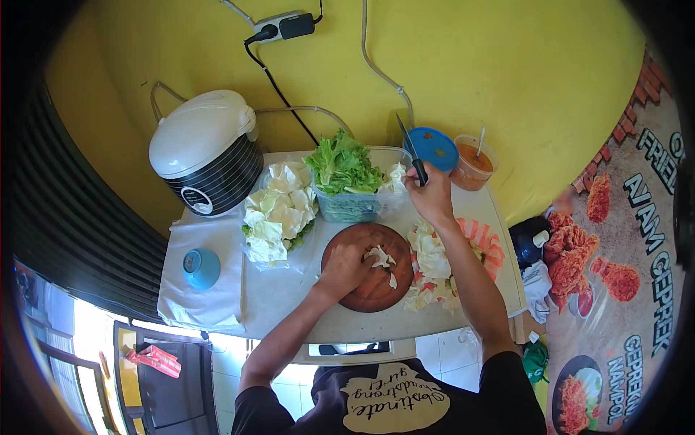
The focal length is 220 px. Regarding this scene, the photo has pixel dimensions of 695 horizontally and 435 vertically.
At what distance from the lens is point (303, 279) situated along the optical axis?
1.445 ft

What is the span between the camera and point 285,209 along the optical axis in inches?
16.09

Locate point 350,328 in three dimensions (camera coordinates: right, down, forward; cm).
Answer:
(-0.2, 22.5, 39.9)

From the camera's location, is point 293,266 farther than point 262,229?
Yes

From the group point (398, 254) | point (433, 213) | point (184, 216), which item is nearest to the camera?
point (433, 213)

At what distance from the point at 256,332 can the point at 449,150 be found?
0.62m

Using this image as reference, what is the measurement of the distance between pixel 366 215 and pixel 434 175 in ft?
0.60

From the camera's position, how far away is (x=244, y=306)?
40.2 centimetres

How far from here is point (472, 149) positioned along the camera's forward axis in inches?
23.46

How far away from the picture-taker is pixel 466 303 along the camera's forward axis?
326 mm

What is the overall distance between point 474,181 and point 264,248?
54.3cm

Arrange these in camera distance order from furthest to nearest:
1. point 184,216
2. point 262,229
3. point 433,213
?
point 184,216
point 262,229
point 433,213

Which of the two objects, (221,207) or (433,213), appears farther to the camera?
(221,207)

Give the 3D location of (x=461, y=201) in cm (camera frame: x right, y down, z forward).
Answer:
(32.6, -3.9, 60.4)

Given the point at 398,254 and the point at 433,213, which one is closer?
the point at 433,213

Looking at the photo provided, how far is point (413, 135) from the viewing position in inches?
21.29

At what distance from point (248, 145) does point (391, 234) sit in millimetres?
367

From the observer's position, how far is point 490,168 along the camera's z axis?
1.853 feet

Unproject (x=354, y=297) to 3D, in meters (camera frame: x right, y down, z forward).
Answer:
(0.004, 0.160, 0.407)

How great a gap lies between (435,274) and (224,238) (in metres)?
0.48

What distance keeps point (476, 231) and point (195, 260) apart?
63.3 centimetres

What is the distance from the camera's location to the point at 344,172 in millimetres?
391

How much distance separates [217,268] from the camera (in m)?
0.43
